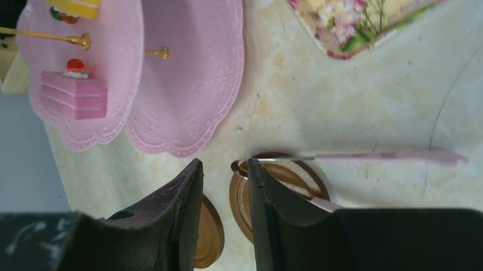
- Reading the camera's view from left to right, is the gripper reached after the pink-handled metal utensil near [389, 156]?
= no
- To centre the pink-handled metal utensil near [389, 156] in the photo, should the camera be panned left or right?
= right
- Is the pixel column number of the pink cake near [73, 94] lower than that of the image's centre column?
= yes
